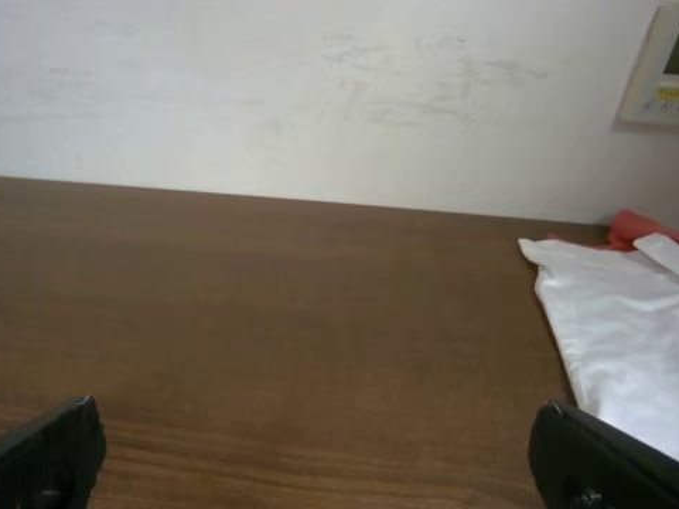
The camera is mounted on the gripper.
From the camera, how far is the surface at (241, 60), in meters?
0.544 meters

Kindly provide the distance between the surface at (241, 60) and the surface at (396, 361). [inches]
15.7 inches

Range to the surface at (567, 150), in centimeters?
59.9 centimeters

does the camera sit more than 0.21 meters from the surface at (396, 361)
yep

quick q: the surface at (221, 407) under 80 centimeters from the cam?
yep

